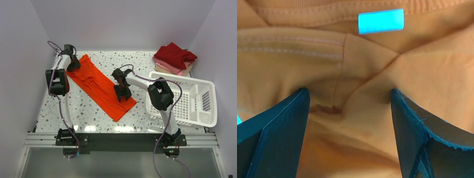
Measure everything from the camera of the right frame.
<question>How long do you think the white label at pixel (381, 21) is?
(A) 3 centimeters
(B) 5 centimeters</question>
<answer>A</answer>
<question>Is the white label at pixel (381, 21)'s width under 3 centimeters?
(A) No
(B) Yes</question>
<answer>B</answer>
